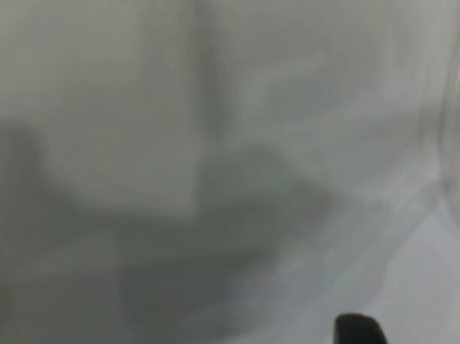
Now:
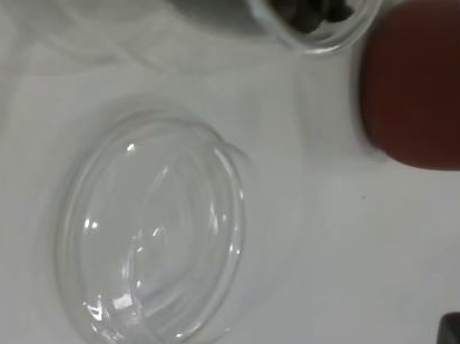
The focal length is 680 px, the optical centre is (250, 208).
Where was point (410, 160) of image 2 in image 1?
out of view
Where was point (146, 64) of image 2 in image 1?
out of view
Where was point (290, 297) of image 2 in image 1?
out of view
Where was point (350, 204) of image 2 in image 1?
out of view
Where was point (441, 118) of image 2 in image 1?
out of view
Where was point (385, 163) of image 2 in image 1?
out of view
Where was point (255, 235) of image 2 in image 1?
out of view
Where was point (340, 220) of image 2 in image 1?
out of view
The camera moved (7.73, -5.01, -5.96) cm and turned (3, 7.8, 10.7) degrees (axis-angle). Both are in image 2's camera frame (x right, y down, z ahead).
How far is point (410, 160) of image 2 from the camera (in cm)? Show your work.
In image 1: out of view, so can't triangulate
Depth ≈ 35.5 cm
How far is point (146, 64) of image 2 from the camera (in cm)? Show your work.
In image 1: out of view, so can't triangulate
Depth ≈ 23.6 cm
